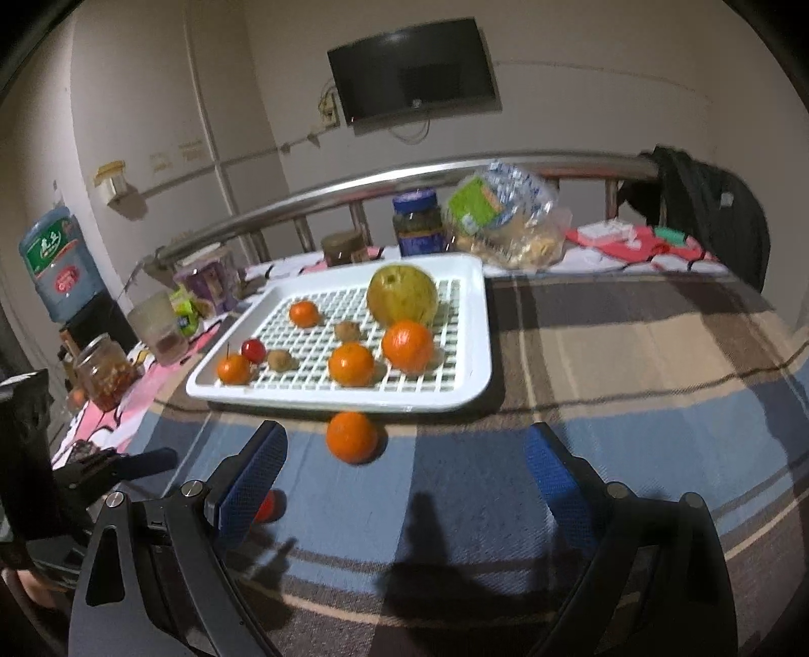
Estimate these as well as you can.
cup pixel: x=156, y=323
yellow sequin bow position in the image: yellow sequin bow not found
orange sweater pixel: not visible
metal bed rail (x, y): x=354, y=187
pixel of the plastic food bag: x=505, y=217
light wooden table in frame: false
